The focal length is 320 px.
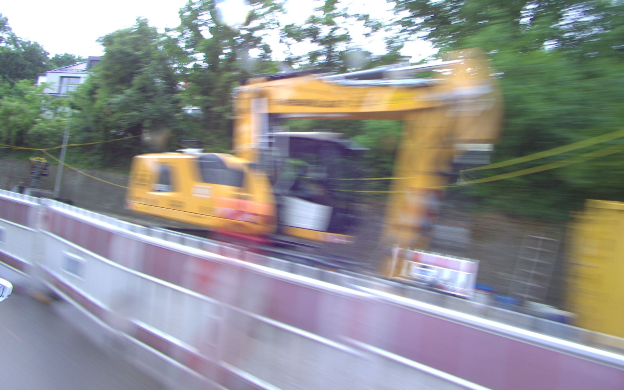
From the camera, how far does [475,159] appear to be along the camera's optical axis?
3660mm

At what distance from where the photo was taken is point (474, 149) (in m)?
3.65

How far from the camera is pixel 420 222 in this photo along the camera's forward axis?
12.8 feet

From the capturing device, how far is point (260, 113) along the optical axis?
558 cm

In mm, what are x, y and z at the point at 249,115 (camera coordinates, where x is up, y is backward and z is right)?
(1550, -5882, -1167)

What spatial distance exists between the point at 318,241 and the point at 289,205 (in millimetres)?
890

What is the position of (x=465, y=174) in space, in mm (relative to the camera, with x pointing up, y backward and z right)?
(319, -3666, 1740)

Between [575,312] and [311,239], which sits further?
[575,312]

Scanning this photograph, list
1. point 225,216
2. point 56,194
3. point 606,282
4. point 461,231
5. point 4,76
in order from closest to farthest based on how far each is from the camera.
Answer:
point 461,231 < point 225,216 < point 606,282 < point 56,194 < point 4,76

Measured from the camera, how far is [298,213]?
5740 mm

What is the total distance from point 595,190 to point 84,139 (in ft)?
65.1

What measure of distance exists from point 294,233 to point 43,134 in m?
19.1

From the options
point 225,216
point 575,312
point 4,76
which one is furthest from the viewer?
point 4,76

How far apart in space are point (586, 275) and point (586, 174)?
2.35 meters

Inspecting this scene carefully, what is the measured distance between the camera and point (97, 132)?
616 inches

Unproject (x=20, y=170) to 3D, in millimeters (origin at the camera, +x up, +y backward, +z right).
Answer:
(1789, -18114, -16516)

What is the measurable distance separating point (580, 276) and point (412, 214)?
511 cm

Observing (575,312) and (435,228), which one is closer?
(435,228)

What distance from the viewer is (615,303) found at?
4.81 metres

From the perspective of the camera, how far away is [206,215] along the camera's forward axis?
4811 millimetres

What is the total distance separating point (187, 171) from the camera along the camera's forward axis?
205 inches

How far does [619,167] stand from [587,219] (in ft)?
4.37

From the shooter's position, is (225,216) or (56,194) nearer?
(225,216)
